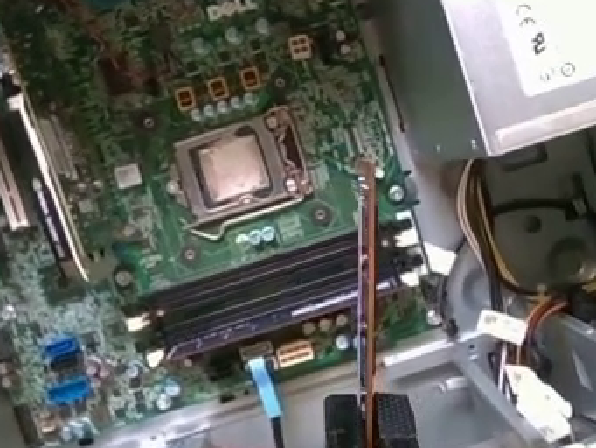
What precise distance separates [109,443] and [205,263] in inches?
4.70

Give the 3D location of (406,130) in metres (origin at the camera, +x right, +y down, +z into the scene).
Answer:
(0.060, -0.052, 0.381)

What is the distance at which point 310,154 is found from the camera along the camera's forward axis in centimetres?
37.8

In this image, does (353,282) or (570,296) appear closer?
(570,296)

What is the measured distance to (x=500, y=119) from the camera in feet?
0.774

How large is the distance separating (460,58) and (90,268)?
0.193 metres

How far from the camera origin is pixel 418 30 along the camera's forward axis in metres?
0.281

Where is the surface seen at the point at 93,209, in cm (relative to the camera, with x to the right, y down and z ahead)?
(-10.0, -0.7, 34.0)

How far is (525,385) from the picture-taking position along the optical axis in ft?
0.921

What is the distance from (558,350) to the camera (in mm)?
353

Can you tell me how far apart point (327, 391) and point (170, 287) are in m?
0.106

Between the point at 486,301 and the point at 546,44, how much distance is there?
0.195 meters

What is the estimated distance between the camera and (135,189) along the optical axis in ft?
1.246

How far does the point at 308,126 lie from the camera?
1.236 ft

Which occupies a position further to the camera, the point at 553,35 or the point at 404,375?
the point at 404,375

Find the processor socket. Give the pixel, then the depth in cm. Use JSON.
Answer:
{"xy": [226, 172], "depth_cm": 37.4}

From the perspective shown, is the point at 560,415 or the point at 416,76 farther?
the point at 416,76

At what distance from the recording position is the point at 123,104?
376mm

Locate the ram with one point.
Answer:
[366,273]
